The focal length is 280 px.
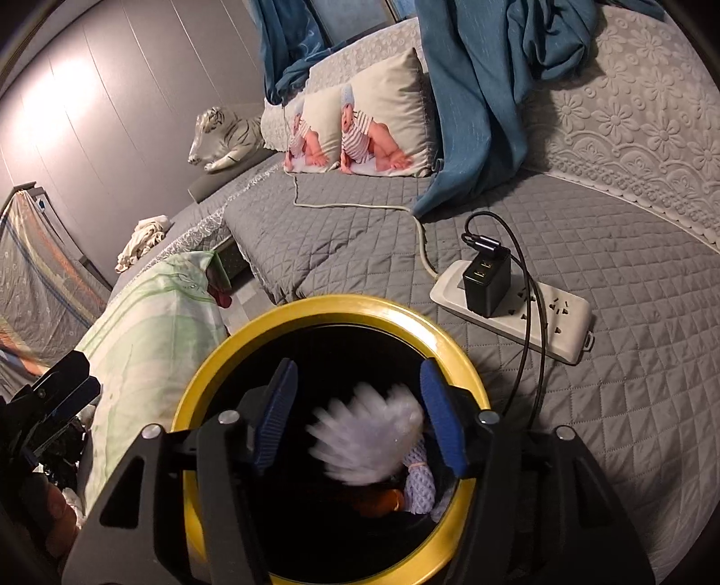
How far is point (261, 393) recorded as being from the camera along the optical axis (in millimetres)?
87

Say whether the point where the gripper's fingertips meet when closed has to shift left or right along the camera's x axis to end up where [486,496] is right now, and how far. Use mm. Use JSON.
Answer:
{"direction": "right", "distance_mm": 27}

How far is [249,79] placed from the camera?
168.2cm

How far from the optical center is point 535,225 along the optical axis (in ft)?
1.316

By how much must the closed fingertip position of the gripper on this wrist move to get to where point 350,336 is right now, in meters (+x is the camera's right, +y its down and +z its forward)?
(-0.010, 0.006, 0.133)

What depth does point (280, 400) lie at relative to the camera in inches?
3.50

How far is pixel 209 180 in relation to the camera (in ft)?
5.611

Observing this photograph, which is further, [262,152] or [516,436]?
[262,152]

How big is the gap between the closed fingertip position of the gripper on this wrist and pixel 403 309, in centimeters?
10.5

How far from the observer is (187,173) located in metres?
1.780

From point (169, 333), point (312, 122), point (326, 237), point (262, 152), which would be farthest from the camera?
point (262, 152)

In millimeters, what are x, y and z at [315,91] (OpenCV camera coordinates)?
(-223, -1012, 1109)

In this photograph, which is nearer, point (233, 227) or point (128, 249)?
point (233, 227)

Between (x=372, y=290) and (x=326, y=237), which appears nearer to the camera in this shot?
(x=372, y=290)

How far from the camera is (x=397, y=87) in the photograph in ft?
1.938

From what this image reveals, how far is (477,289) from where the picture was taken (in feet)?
0.840

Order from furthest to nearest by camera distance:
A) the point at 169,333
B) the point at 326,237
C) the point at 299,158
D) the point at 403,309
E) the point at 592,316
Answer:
the point at 299,158 > the point at 326,237 > the point at 169,333 > the point at 592,316 > the point at 403,309

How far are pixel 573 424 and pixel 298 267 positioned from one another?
1.701 ft

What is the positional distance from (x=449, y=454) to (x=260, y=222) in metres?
0.832

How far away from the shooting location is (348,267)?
1.534ft

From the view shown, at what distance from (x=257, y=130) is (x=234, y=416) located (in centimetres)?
226.3

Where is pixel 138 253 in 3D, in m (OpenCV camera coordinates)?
(-1.495, -0.266, 1.410)

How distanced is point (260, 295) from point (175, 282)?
0.828 metres

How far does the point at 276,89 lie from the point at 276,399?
1819mm

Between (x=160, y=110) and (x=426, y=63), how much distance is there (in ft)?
7.031

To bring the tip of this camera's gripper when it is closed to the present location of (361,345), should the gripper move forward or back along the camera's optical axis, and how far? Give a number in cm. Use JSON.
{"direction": "forward", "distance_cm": 13.0}

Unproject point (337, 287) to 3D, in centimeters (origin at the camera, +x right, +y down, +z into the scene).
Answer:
(-3.7, -0.9, 45.1)
